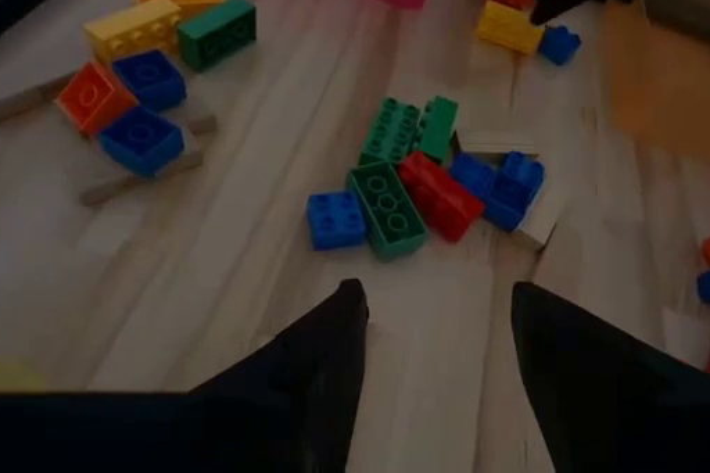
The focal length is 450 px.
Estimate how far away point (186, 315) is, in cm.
25.3
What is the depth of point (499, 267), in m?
0.325
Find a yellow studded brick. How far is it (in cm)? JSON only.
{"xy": [137, 29], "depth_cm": 31.6}
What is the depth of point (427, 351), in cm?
27.8
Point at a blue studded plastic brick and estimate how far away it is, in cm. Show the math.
Position in the image: (334, 214)
Endpoints: (332, 193), (339, 247)
Apparent size = sqrt((339 - 332)^2 + (247 - 193)^2) = 54 px
Actual size ≈ 3.6 cm
Depth = focal length * actual size / apparent size = 450 * 3.6 / 54 = 30.0 cm
